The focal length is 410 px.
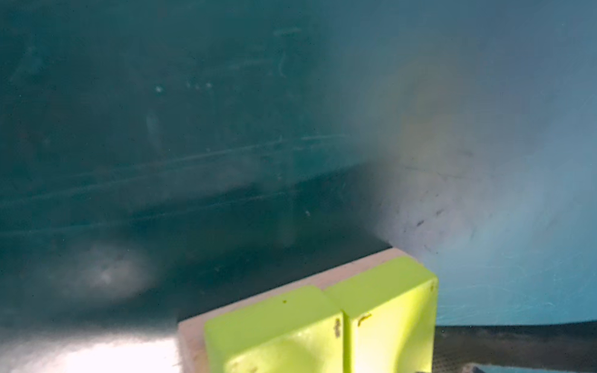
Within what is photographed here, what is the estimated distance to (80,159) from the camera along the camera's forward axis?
0.087 meters

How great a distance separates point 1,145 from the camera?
0.080 meters

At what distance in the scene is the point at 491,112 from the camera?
0.480 ft

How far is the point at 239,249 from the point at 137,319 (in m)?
0.030

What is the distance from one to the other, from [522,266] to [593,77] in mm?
83

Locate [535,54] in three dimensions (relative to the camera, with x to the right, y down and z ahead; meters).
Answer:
(0.087, -0.045, 0.149)

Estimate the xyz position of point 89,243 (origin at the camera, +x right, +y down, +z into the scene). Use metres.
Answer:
(-0.046, 0.012, 0.091)

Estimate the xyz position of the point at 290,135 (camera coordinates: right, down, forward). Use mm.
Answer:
(-2, -12, 109)

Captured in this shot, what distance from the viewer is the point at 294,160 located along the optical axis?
0.366ft

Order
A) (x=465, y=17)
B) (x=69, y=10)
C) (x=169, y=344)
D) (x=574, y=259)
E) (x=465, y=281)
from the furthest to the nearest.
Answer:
(x=574, y=259) > (x=465, y=281) > (x=465, y=17) > (x=169, y=344) > (x=69, y=10)

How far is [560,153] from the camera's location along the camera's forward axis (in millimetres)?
175

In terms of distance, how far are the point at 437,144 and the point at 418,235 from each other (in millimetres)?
31

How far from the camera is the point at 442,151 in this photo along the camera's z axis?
0.139 metres

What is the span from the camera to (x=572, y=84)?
16.6 cm

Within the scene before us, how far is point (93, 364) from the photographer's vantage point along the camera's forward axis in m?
0.098

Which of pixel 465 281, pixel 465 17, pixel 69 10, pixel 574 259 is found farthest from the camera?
pixel 574 259

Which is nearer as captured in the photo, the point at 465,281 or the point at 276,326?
the point at 276,326

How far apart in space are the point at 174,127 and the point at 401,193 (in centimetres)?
7.6

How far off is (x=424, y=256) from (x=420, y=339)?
41mm

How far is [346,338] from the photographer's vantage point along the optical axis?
101 millimetres

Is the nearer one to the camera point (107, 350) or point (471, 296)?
point (107, 350)

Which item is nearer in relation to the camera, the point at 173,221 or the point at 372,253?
the point at 173,221

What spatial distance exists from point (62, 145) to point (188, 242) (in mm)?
34
